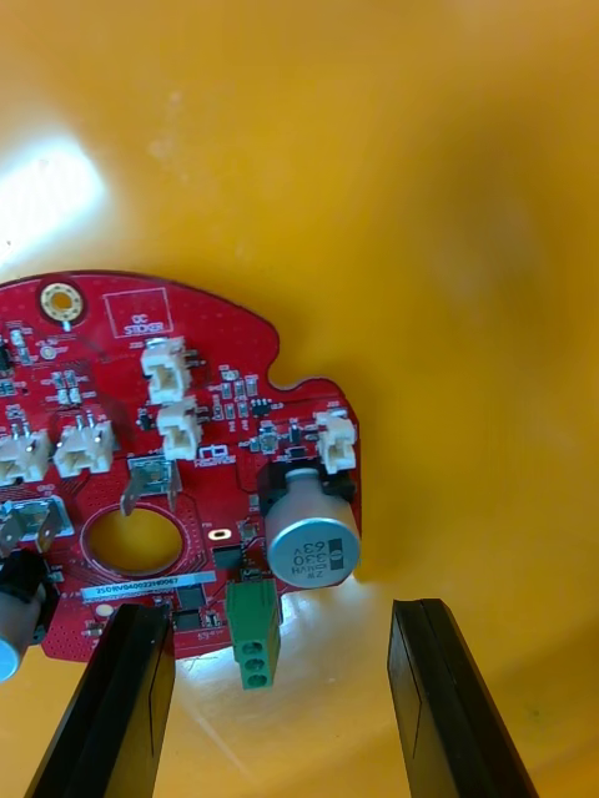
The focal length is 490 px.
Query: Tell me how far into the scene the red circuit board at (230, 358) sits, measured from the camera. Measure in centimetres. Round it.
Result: 8 centimetres
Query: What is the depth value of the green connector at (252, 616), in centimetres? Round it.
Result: 10 centimetres
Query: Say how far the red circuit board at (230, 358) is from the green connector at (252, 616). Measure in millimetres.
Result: 54 millimetres
